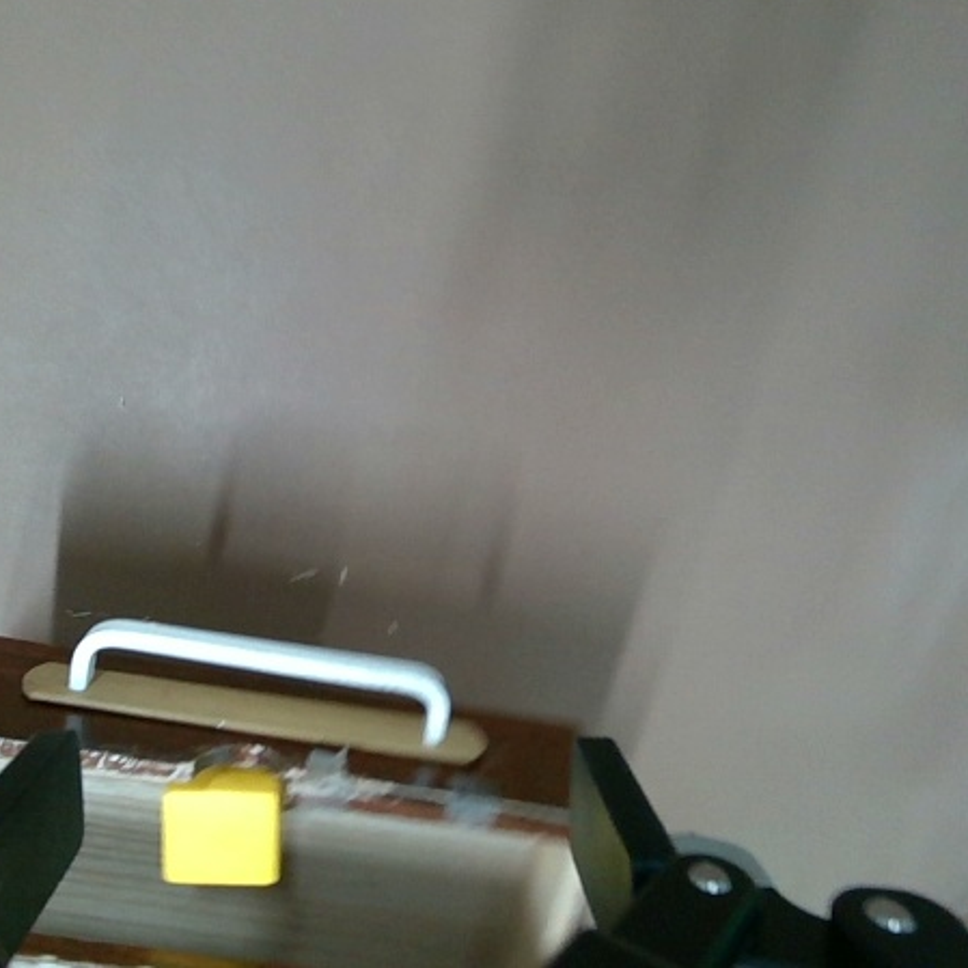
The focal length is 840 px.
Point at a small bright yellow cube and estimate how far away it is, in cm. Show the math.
Position in the image: (223, 816)
Edges: (162, 825), (279, 825)
Apparent span = 279 - 162 = 117 px
Real span ≈ 5.0 cm
Depth = focal length · real span / apparent span = 840 · 5.0 / 117 = 35.9 cm
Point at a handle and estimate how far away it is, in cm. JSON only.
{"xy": [363, 671], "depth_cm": 36.2}
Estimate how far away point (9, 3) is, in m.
0.418
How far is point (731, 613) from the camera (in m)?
0.527
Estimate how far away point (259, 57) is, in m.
0.428
